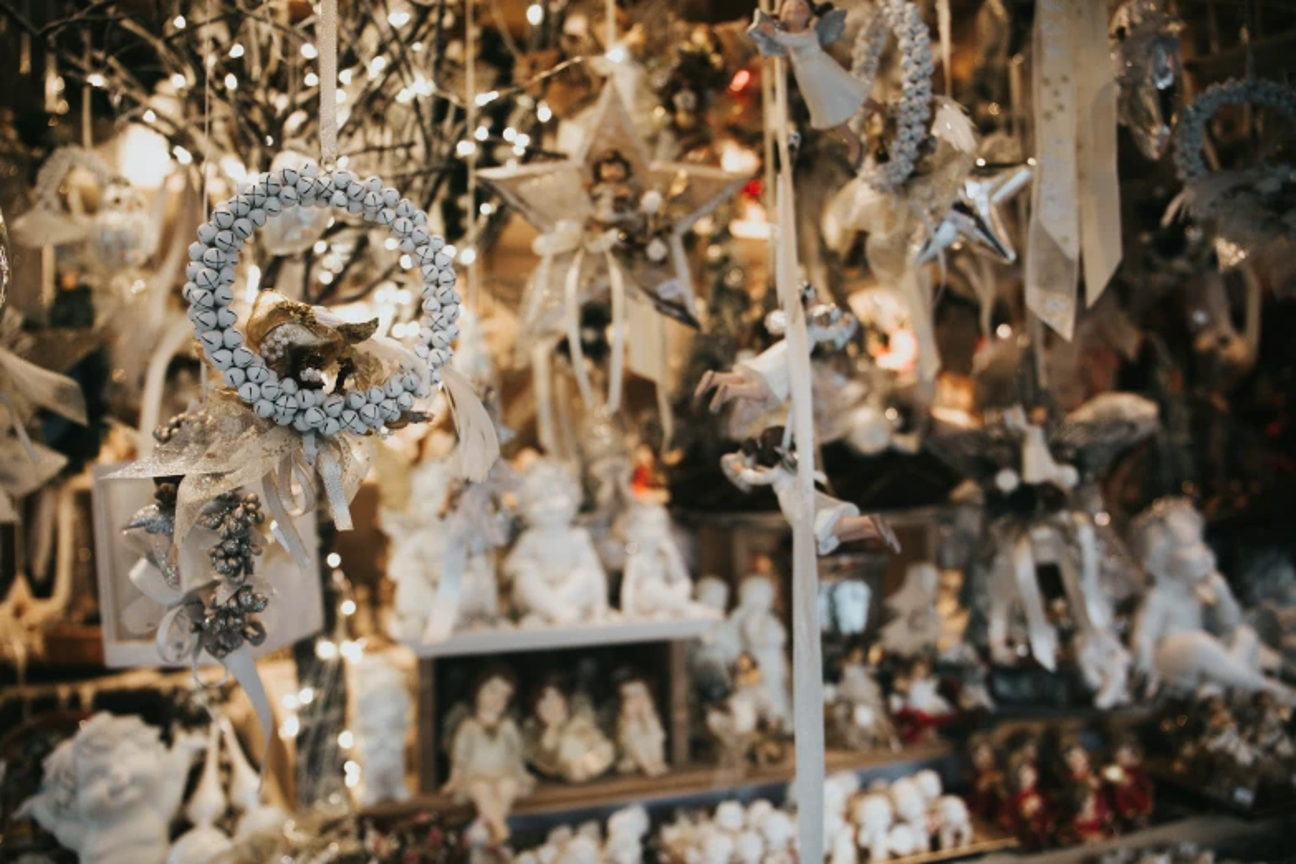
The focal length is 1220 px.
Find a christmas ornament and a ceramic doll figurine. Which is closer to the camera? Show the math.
Christmas ornament: at (323, 338), depth ≈ 55.8 cm
Ceramic doll figurine: at (783, 484), depth ≈ 68.8 cm
Compare the depths: 55.8 < 68.8
Closer: christmas ornament
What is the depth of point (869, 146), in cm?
70.9
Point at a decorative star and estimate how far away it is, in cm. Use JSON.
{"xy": [576, 211], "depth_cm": 77.3}
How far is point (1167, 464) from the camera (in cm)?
112.7
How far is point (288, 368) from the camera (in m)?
0.556
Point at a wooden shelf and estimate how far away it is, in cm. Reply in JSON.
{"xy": [667, 787], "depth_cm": 88.8}
